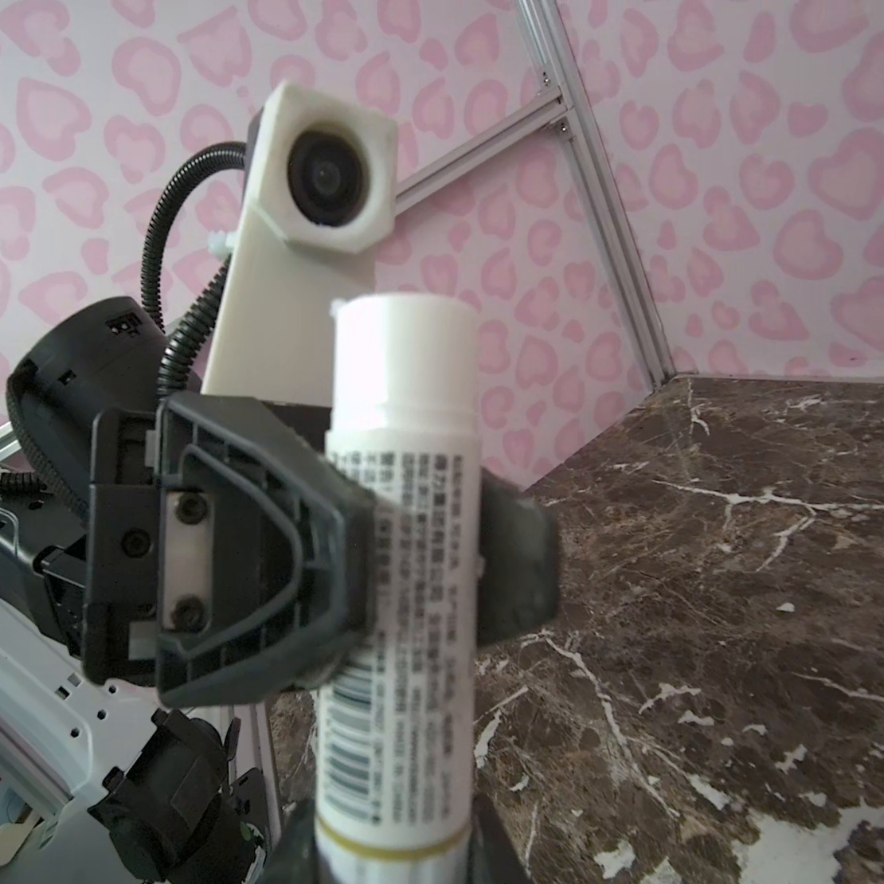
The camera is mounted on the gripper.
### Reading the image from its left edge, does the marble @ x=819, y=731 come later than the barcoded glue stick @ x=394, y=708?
yes

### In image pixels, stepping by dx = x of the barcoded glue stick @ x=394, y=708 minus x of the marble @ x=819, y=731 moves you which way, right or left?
left

